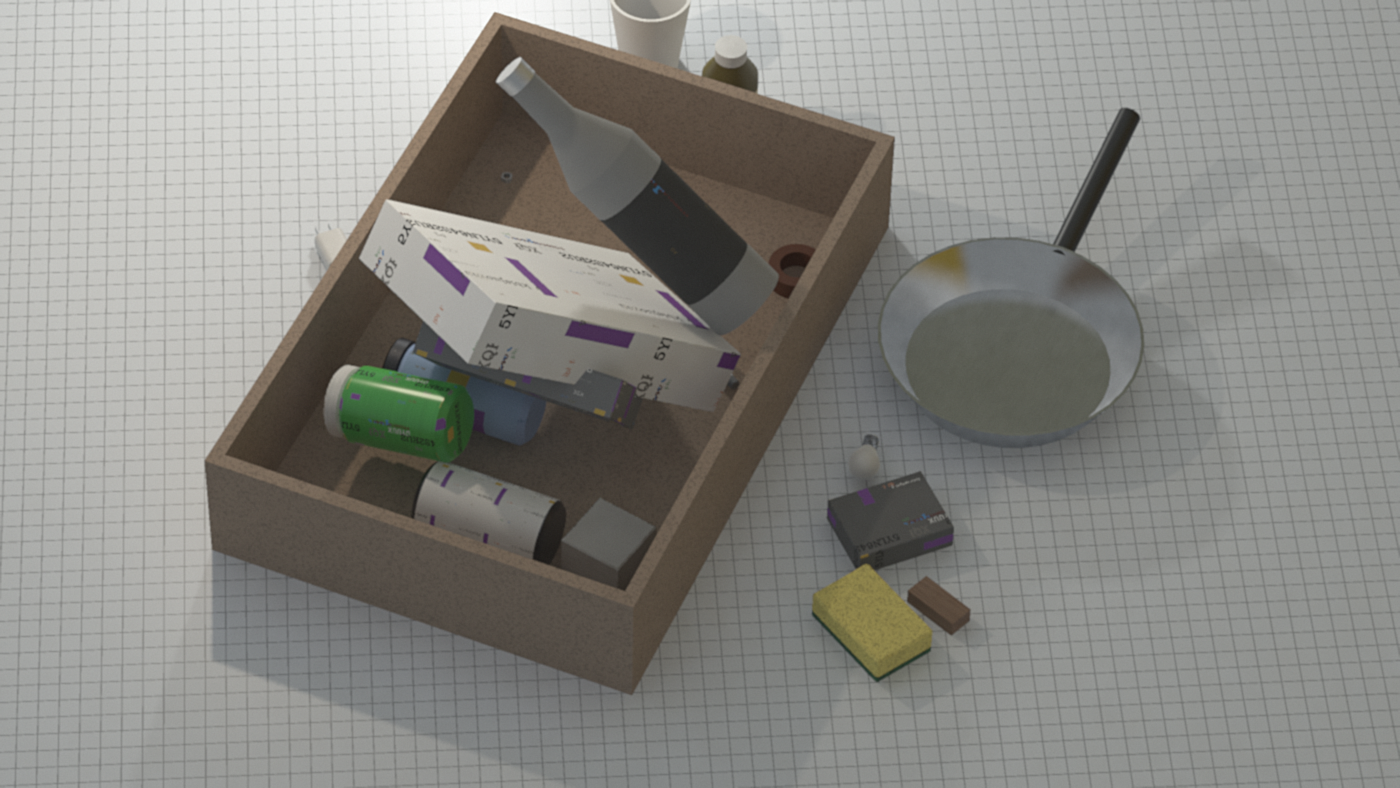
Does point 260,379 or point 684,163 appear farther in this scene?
point 684,163

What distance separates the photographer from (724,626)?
436.7 centimetres

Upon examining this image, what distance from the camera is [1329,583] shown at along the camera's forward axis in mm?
4411

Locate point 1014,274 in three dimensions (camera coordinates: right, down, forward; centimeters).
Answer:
(28.8, -10.9, 462.4)

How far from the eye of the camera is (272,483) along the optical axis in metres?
4.31

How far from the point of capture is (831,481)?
4477mm

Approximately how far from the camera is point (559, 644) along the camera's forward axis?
14.123 feet

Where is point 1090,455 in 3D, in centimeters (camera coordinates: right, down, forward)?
(34.8, 5.5, 450.3)

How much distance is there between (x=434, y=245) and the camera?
4.34 m

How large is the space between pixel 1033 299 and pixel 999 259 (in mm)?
48

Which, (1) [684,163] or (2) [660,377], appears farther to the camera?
(1) [684,163]

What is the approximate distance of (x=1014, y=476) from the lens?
4.49 m

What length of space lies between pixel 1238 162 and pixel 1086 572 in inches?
20.76

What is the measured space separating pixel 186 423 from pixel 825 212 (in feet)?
2.07

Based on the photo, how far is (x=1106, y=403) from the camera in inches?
177.48

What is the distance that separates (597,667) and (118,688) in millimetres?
409

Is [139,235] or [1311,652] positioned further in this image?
[139,235]
